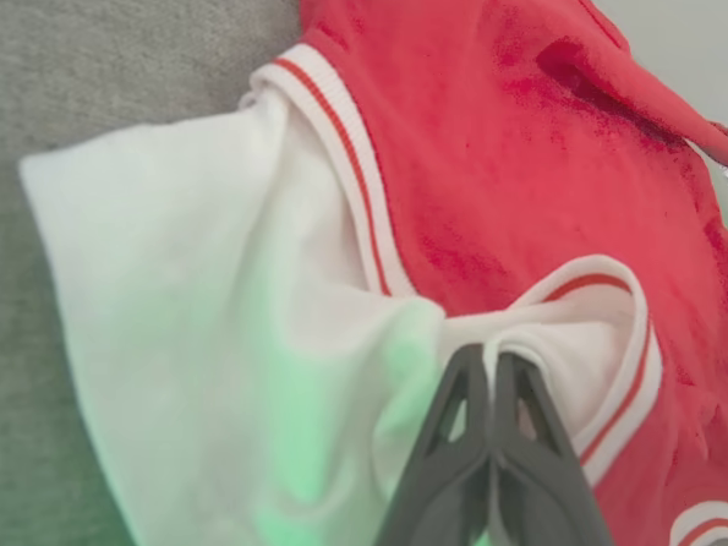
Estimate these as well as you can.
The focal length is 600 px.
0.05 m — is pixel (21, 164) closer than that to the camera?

no

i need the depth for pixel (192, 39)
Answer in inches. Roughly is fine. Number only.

5

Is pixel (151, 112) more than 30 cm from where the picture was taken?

no

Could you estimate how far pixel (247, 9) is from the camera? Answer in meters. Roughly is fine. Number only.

0.15

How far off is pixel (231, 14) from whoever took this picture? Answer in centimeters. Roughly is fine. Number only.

14

